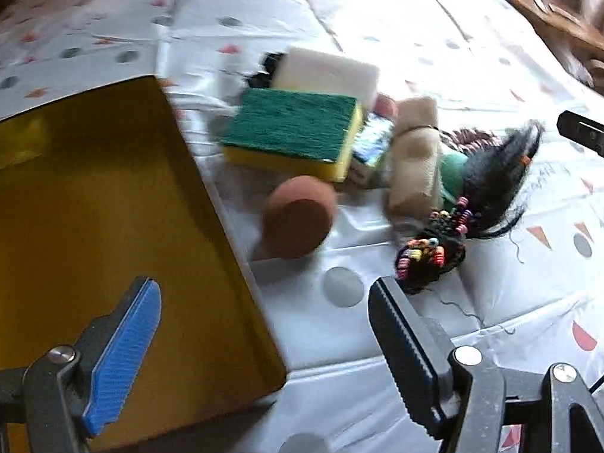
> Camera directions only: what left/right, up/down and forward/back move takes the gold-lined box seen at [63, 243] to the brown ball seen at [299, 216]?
right by 17.9 cm, up by 2.5 cm, back by 1.4 cm
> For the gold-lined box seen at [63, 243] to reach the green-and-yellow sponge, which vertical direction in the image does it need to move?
up
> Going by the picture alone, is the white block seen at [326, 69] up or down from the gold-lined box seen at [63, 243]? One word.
up
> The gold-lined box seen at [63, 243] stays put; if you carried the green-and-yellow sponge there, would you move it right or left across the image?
left
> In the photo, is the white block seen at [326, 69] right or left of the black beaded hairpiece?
left
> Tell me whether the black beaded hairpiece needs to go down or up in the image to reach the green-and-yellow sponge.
up
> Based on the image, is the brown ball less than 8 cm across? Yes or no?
yes
